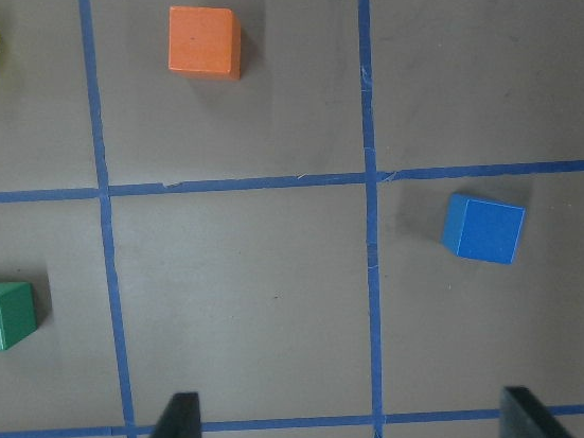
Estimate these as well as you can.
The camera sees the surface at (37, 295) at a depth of 47.3 cm.
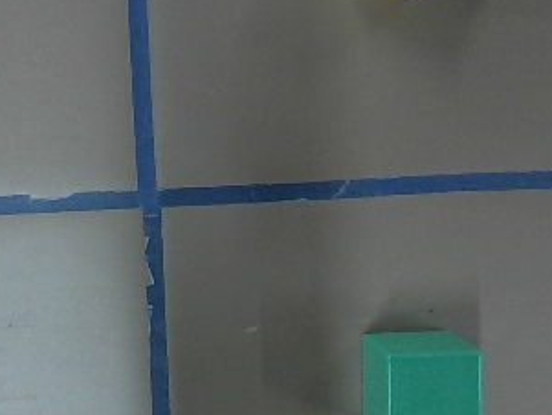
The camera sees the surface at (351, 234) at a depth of 46.4 cm.
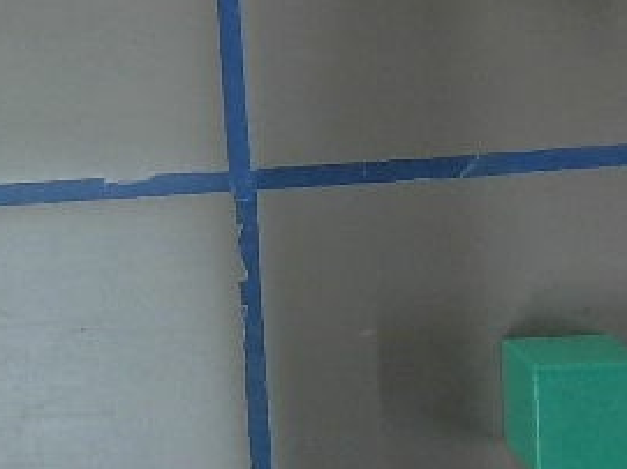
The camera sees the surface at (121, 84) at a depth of 47.4 cm.
